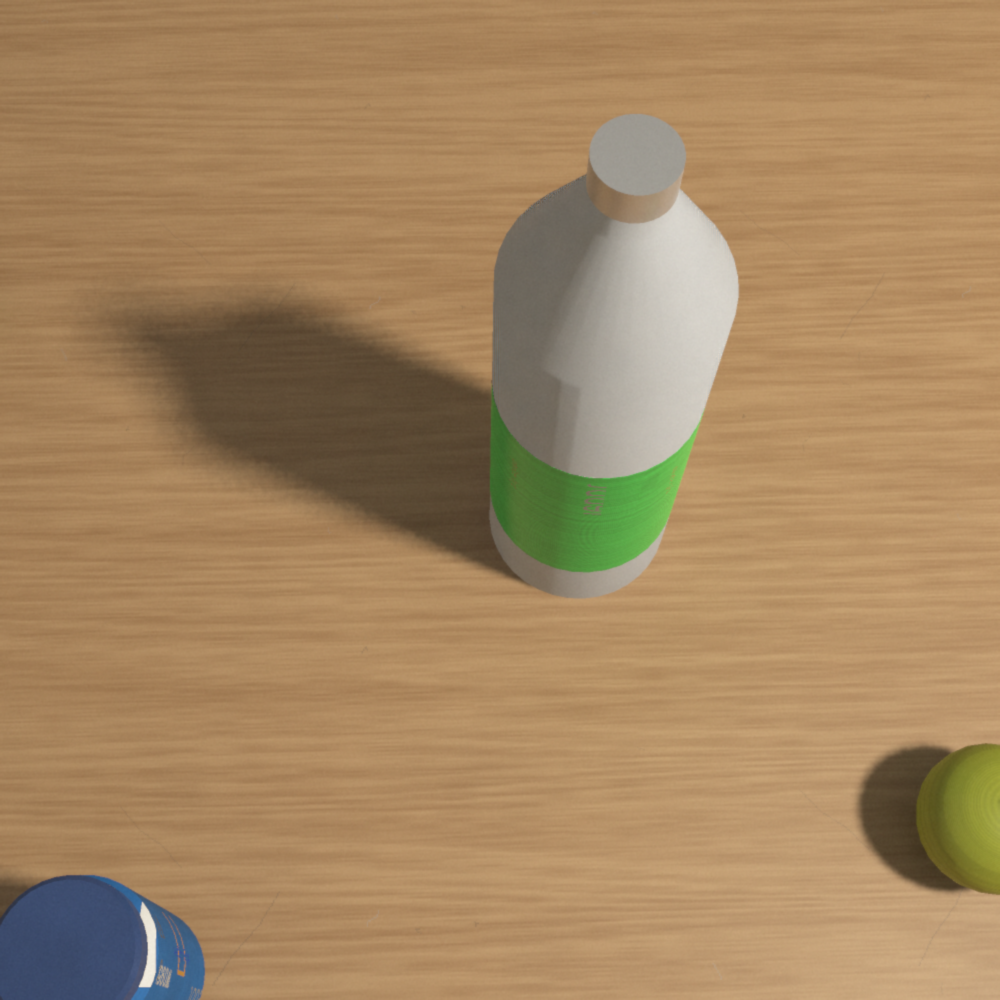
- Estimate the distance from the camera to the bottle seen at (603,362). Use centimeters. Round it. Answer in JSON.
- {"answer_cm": 51}
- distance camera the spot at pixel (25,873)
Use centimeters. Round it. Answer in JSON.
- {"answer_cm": 68}
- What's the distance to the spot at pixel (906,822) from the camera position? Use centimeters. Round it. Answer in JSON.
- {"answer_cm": 70}
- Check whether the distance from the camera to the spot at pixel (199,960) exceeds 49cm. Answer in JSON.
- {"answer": true}
